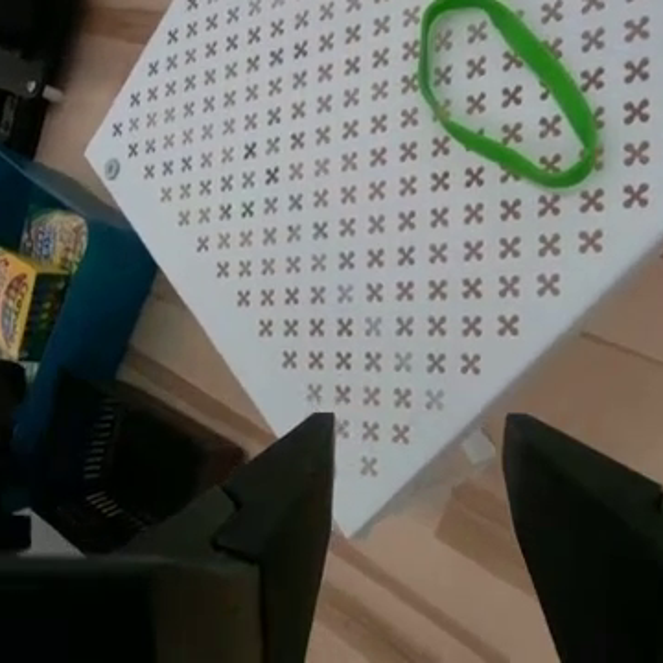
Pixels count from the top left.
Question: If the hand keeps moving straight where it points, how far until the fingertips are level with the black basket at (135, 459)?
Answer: 11.4 inches in the pointing direction.

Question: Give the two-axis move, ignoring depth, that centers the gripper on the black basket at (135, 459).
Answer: You'd go 7.1 inches left and 7.4 inches down.

